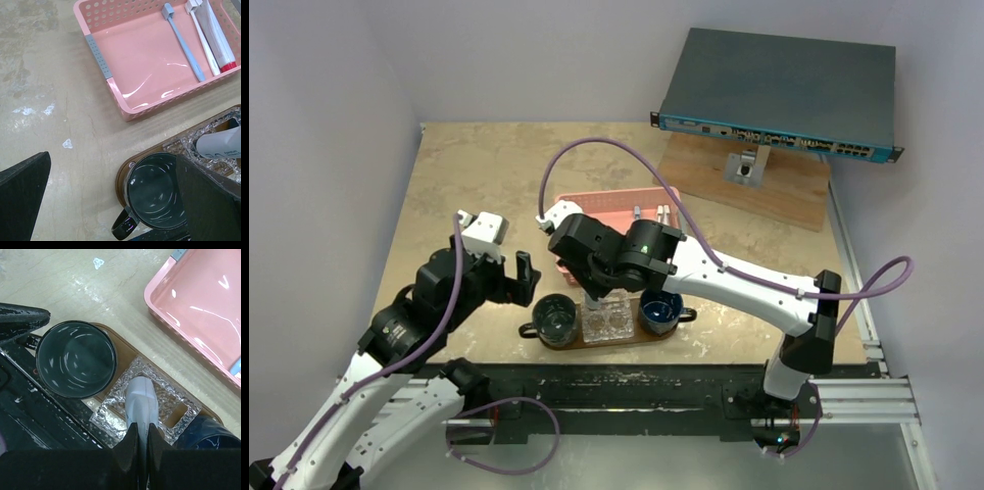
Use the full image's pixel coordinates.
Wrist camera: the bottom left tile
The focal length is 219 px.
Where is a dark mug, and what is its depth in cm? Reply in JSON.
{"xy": [76, 359], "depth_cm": 32.2}
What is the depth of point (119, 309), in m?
0.35
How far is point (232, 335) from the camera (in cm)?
36.7
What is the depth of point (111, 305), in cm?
35.2
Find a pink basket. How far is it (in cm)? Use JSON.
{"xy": [212, 289], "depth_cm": 35.7}
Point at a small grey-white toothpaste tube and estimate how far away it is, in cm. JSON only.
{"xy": [141, 399], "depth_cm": 17.3}
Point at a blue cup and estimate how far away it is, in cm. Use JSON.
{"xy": [207, 432], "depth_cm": 27.2}
